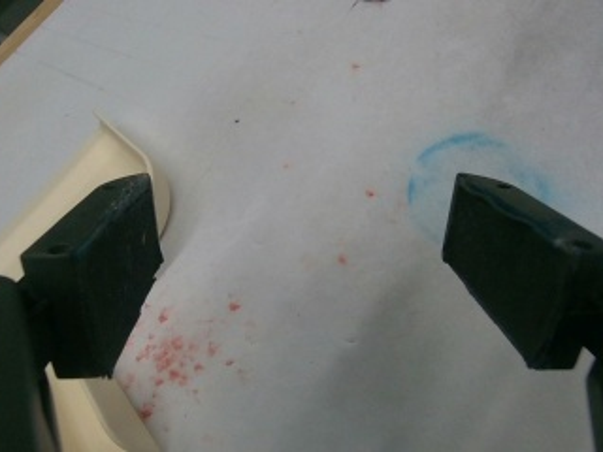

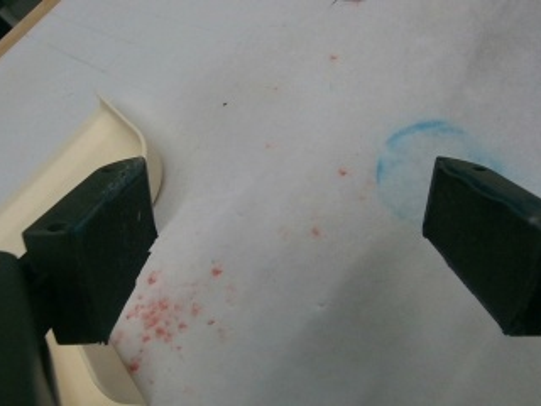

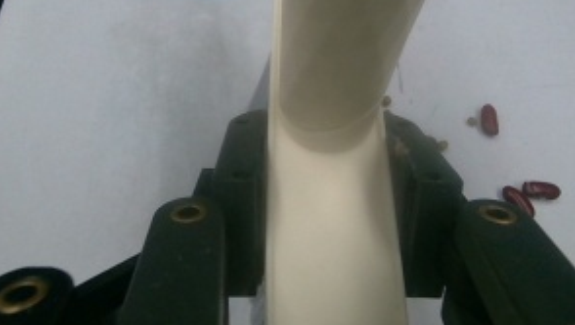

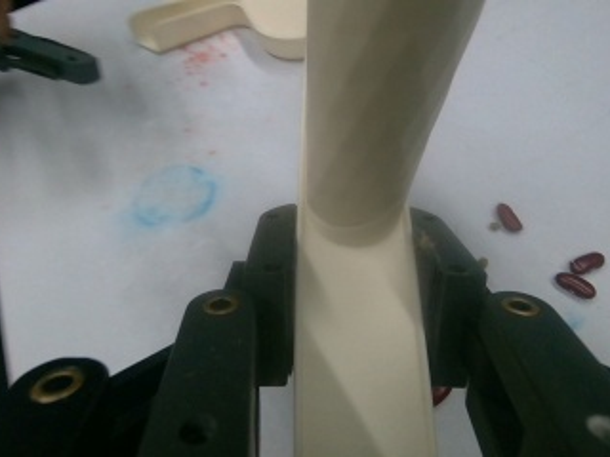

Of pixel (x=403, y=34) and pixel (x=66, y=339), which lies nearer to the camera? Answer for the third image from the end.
pixel (x=66, y=339)
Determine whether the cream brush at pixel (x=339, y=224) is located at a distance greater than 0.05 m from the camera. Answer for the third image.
yes
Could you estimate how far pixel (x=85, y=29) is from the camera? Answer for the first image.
0.314 m
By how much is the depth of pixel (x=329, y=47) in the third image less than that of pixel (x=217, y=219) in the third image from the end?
0.094 m
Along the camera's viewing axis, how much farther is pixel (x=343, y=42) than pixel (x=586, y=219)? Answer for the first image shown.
0.074 m
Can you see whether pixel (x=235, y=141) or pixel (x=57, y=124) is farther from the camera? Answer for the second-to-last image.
pixel (x=57, y=124)
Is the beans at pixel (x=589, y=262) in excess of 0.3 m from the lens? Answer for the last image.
no
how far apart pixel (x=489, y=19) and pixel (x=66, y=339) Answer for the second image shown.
0.209 m
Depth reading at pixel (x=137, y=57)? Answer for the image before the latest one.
0.211 m
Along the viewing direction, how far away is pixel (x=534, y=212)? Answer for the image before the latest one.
0.185 m
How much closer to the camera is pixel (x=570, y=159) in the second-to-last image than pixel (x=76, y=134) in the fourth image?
0.086 m
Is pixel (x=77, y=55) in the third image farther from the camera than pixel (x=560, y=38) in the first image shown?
yes
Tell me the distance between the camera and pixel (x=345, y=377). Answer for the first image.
0.135 m
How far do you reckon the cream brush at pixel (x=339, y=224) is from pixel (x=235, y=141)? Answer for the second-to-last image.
0.029 m
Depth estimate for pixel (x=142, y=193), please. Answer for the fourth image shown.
0.247 m
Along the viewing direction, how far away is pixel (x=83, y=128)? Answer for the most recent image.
0.287 m
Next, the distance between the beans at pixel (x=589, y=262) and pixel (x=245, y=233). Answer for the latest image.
0.166 m
